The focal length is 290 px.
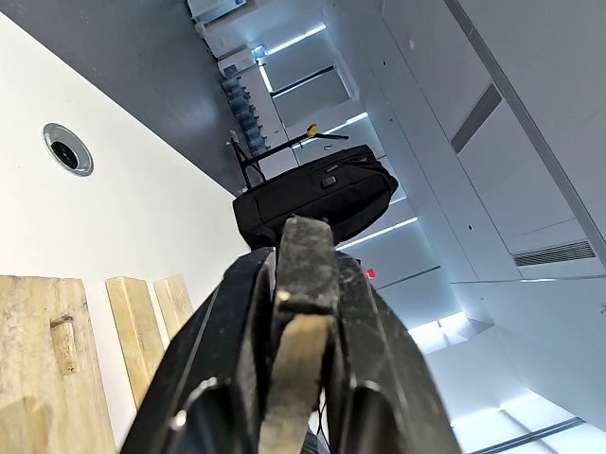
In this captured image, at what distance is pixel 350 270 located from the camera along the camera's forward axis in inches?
2.97

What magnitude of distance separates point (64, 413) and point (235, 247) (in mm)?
512

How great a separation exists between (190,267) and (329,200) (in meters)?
0.47

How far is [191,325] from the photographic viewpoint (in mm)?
61

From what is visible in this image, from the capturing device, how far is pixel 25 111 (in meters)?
0.26

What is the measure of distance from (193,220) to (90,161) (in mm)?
202

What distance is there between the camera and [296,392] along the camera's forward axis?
6.7 cm

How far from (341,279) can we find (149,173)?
1.441ft

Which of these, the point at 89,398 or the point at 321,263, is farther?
the point at 89,398

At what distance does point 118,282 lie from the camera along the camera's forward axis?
0.28 meters

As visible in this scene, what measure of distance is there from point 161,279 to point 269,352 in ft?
1.10

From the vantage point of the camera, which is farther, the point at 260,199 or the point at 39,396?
the point at 260,199

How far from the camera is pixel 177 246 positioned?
0.42m

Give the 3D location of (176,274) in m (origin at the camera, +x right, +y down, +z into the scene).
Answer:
(-0.165, 0.042, 0.369)

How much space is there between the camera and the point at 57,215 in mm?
254

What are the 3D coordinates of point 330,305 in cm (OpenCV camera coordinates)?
(0.5, 1.3, 5.9)

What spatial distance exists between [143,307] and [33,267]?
3.70 inches

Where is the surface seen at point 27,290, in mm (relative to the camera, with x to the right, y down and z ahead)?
(-178, 31, 183)

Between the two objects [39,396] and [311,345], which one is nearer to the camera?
[311,345]

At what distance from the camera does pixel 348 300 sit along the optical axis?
0.212 ft

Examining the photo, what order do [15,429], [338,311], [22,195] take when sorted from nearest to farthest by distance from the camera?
[338,311] < [15,429] < [22,195]

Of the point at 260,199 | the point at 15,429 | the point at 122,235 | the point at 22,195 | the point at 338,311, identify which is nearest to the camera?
the point at 338,311

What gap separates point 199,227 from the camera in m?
0.52
